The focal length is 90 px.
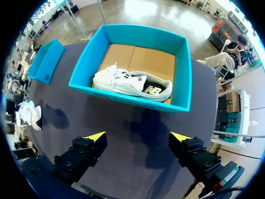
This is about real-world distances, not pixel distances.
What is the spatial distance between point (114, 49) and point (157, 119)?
0.392 metres

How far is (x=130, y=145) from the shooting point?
1.064 feet

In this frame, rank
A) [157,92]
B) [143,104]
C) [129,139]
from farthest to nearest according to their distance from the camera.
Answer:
1. [129,139]
2. [157,92]
3. [143,104]

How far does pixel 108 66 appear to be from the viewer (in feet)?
1.190

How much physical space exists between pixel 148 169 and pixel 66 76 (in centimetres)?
64.7

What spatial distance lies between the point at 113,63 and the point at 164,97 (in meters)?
0.277

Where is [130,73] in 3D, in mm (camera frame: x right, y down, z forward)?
(-24, -88, 261)

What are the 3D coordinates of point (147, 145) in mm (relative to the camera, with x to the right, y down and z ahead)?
(36, 178, 326)

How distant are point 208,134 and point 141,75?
1.477 ft

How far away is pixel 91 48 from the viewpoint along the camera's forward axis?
260 millimetres

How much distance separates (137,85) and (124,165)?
0.338 metres

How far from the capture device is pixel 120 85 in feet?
0.834

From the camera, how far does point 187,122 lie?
34.2 centimetres

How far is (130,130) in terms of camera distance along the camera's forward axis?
33.3cm

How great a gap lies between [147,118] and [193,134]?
0.241 metres

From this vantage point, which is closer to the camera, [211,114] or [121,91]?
[121,91]

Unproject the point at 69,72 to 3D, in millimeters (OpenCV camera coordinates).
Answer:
(-396, -168, 364)

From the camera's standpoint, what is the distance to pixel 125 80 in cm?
25.4

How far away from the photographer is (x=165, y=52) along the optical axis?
0.376m

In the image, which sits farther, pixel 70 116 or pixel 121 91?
pixel 70 116

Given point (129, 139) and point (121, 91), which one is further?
point (129, 139)

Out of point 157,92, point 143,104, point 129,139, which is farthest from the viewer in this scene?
point 129,139

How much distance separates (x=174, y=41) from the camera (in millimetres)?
285
